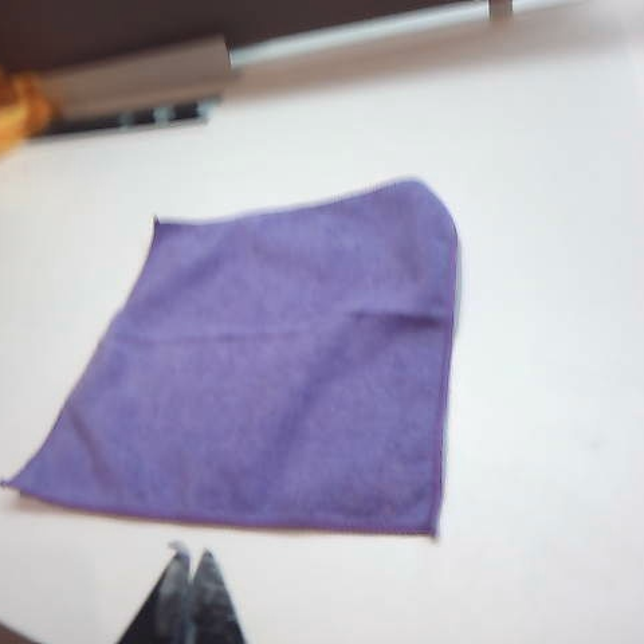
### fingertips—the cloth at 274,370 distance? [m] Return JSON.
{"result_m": 0.332}

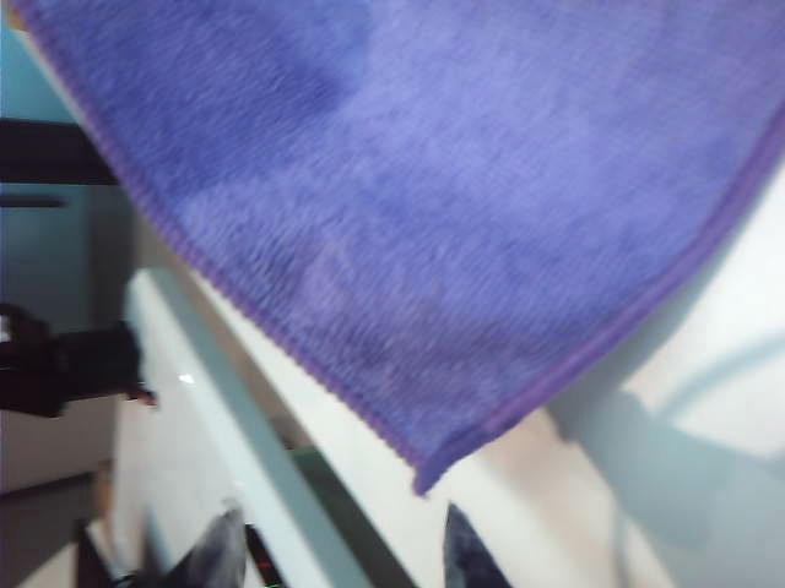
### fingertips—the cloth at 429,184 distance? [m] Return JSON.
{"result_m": 0.082}

